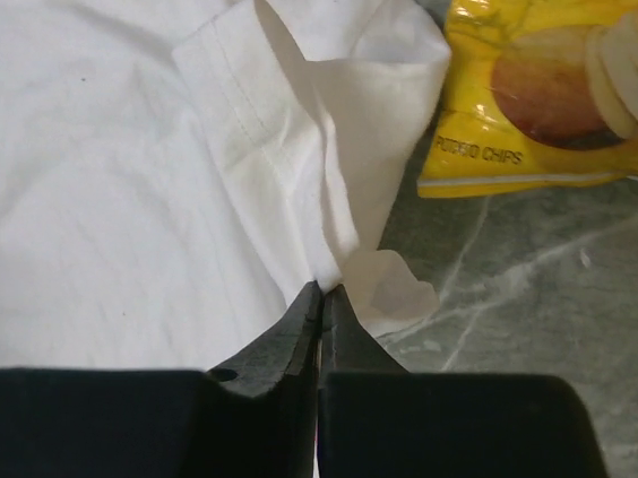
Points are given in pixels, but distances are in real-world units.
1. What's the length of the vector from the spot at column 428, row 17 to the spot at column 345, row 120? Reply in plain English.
The estimated distance from the spot at column 345, row 120 to the spot at column 428, row 17 is 2.5 inches.
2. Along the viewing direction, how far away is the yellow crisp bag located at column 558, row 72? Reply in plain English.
The yellow crisp bag located at column 558, row 72 appears at a camera distance of 5.8 inches.
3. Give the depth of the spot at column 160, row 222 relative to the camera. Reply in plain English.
From the viewpoint of this photo, the spot at column 160, row 222 is 10.2 inches away.
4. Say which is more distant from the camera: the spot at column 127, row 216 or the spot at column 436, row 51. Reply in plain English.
Of the spot at column 127, row 216 and the spot at column 436, row 51, the one farther from the camera is the spot at column 127, row 216.
